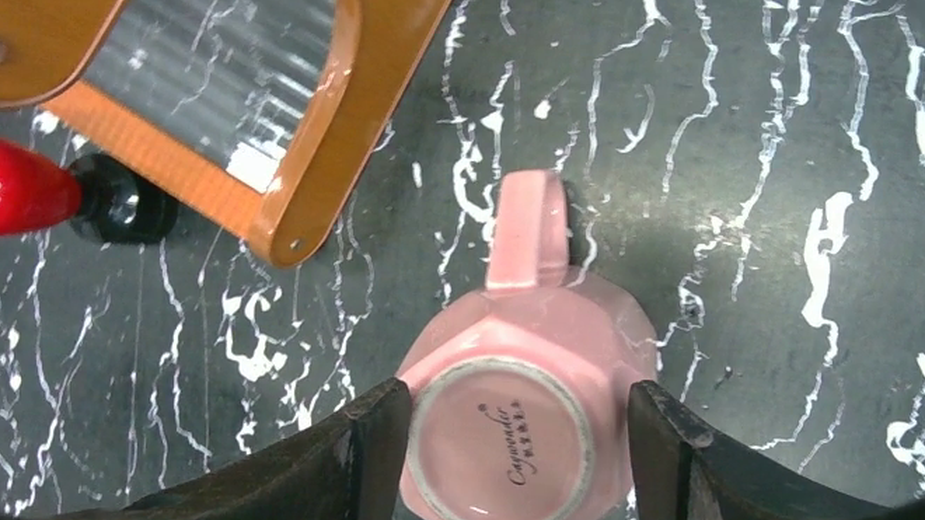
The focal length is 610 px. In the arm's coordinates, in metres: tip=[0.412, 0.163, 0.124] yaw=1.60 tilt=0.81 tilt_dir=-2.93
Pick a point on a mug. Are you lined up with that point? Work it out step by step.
Mug: pixel (527, 359)
Where the gripper would land if lowered straight down: (515, 392)
Offset right in the image ≈ 0.004 m
Offset up in the image ≈ 0.009 m
Image right, in the arm's axes = (cos(yaw), sin(yaw)) = (cos(1.60), sin(1.60)) = (-0.029, 1.000)
Image up, in the arm's axes = (-sin(yaw), cos(yaw)) = (-1.000, -0.029)
Move = offset right × image right + offset up × image up = 0.004 × (-0.029, 1.000) + 0.009 × (-1.000, -0.029) = (-0.009, 0.004) m
Goal = tip + move = (0.412, 0.163) + (-0.009, 0.004) = (0.403, 0.167) m
Distance to move = √((-0.009)² + 0.004²) = 0.010 m
Lined up (within 0.02 m)? 0.010 < 0.02, so yes
